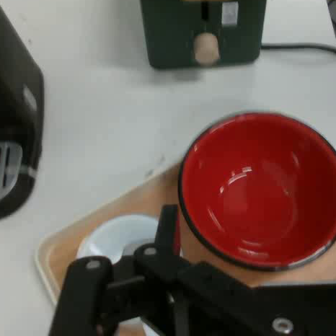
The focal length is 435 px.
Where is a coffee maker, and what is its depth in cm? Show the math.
Position in the image: (3, 120)
Opposite edges: (7, 17), (7, 216)
Span in pixels = 216 - 17 = 199 px
Physical span: about 19.8 cm
Distance = focal length * physical span / span in pixels = 435 * 19.8 / 199 = 43.3 cm
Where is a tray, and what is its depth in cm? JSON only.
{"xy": [59, 249], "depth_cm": 43.3}
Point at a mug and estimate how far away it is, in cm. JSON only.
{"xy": [117, 239], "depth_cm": 41.3}
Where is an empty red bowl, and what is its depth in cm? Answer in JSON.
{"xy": [263, 188], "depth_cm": 45.1}
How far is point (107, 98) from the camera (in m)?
0.513
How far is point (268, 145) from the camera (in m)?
0.444
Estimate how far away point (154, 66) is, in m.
0.519
